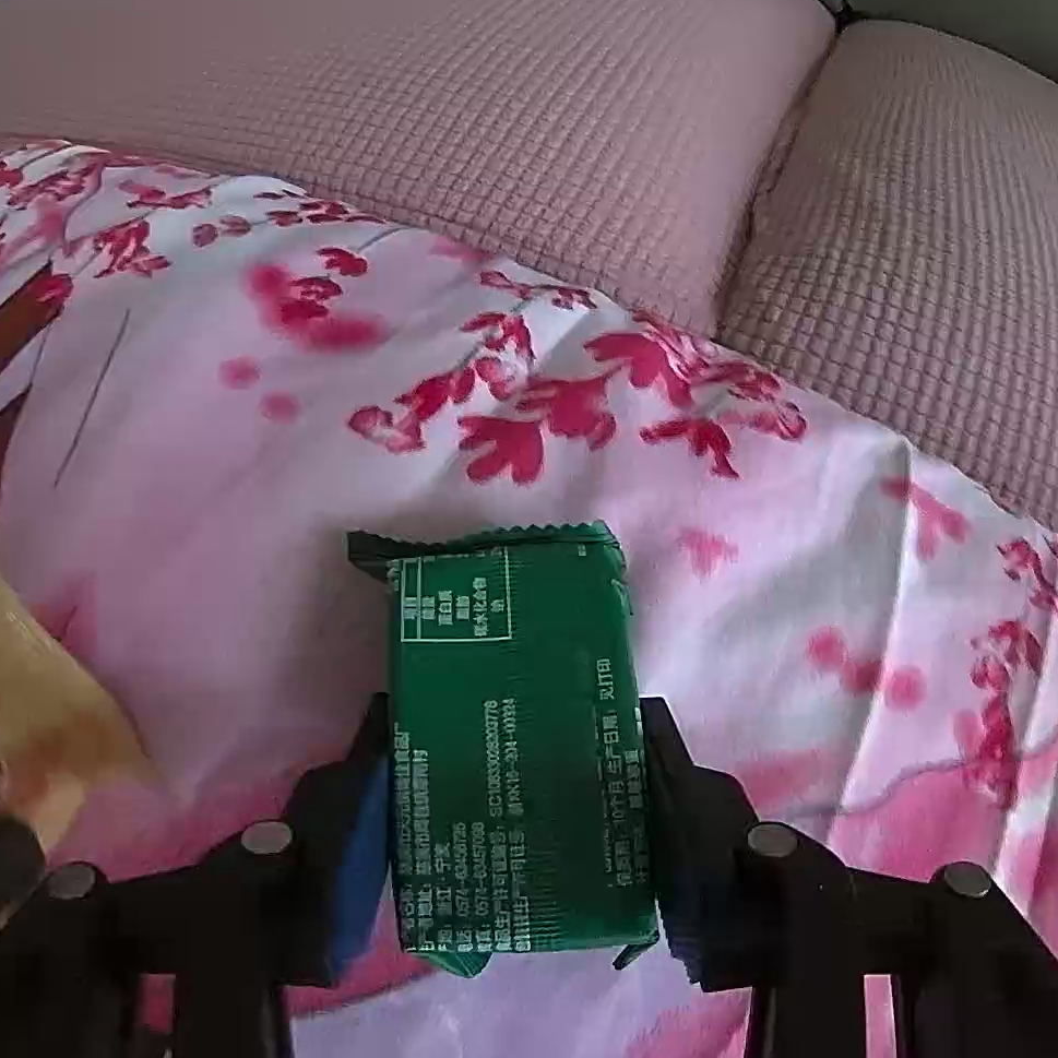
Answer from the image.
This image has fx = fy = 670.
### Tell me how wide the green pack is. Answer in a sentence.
That'd be about 1.6 inches.

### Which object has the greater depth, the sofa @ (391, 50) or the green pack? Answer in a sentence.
That would be the sofa.

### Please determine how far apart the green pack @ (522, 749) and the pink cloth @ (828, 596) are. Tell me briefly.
approx 3.0 inches

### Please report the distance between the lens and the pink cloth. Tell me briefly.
Somewhere near 5.2 inches.

